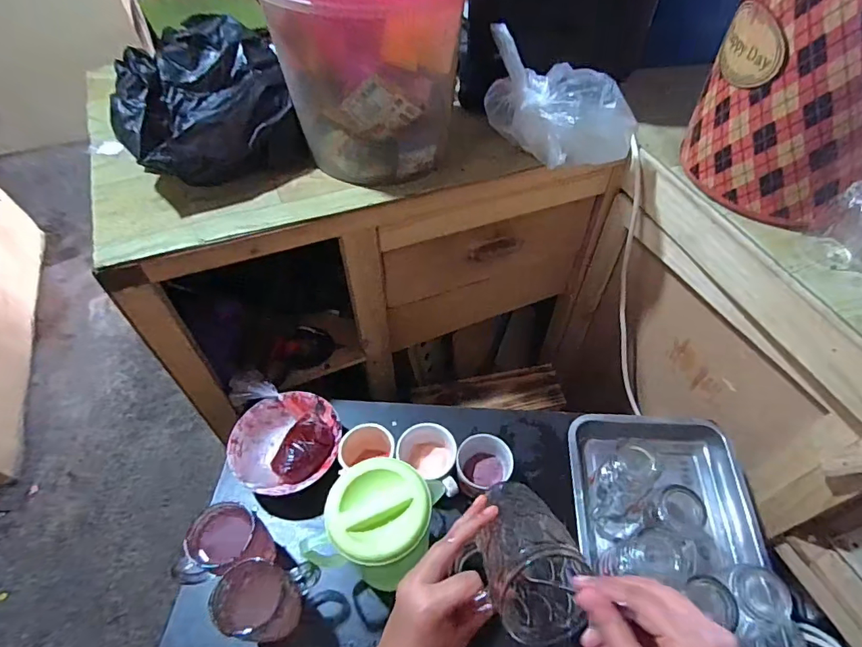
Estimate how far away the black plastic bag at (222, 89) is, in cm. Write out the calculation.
Edge pixels: (110, 120), (299, 121)
Actual size ≈ 25.2 cm
Apparent size = √((299 - 110)² + (121 - 120)²) = 189 px
Focal length ≈ 480 px
Distance from the camera = focal length · actual size / apparent size = 480 · 25.2 / 189 = 64.0 cm
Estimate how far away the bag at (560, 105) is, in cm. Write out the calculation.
Edge pixels: (490, 27), (626, 157)
Actual size ≈ 27.0 cm
Apparent size = √((626 - 490)² + (157 - 27)²) = 188 px
Distance from the camera = focal length · actual size / apparent size = 480 · 27.0 / 188 = 68.9 cm
